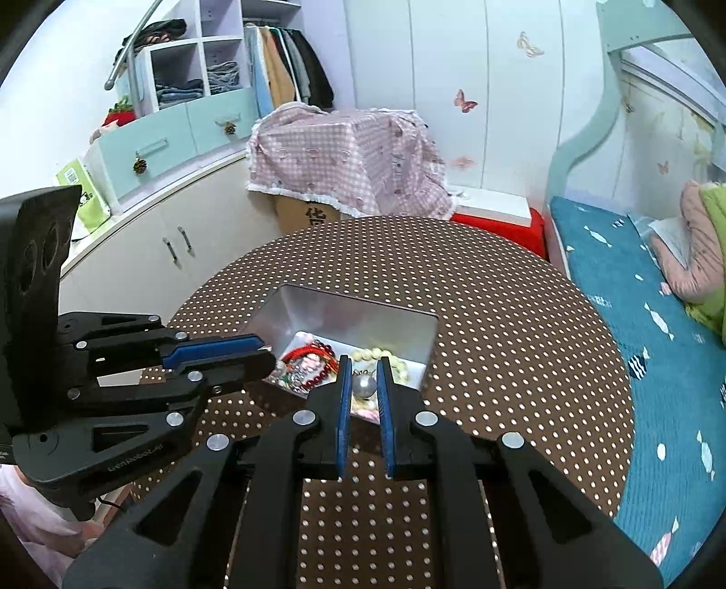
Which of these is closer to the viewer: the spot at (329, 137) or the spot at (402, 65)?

The spot at (329, 137).

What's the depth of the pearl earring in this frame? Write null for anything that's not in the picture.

Roughly 12 centimetres.

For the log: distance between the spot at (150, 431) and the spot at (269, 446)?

Roughly 5 centimetres.

